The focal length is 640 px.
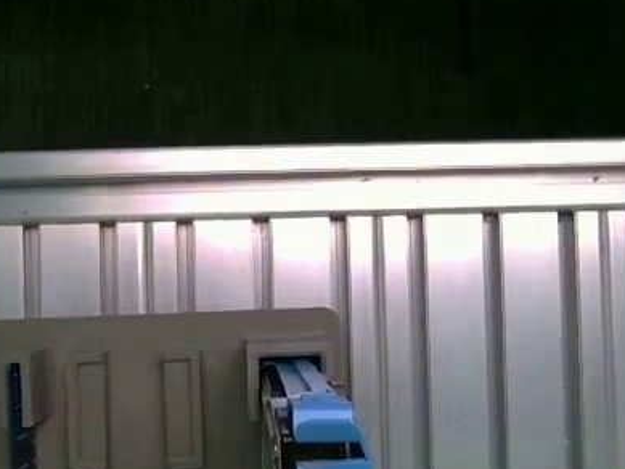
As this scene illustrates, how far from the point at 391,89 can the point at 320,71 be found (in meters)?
0.13

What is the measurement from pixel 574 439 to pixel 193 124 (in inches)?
36.95

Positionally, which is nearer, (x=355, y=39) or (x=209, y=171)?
(x=209, y=171)

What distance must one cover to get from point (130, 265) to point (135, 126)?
2.882 ft

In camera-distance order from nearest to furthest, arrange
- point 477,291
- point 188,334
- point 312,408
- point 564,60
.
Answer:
point 312,408 → point 188,334 → point 477,291 → point 564,60

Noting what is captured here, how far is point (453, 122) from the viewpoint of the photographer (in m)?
1.19

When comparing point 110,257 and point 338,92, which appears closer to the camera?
point 110,257

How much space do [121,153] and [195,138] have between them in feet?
2.76

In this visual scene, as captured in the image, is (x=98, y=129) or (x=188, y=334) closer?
(x=188, y=334)

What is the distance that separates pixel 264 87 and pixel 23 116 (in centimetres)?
44.2

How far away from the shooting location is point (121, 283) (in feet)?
1.05

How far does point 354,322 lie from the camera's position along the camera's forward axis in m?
0.33

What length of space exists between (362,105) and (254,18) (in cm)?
25.3

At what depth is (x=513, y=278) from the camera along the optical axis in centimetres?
33.8

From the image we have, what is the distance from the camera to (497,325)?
0.34 meters

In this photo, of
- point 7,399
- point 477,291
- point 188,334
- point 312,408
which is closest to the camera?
point 312,408

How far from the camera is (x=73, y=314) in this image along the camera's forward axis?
12.39 inches

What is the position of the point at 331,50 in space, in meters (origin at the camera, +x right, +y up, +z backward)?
(0.033, 0.334, -1.181)

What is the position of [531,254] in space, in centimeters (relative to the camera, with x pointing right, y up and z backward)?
(11.3, -1.1, -34.0)

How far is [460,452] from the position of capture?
0.33 m

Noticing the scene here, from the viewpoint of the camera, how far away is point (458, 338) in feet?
1.09

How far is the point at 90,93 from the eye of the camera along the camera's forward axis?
114.0cm

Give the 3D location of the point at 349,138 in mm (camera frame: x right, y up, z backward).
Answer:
(65, 172, -1169)
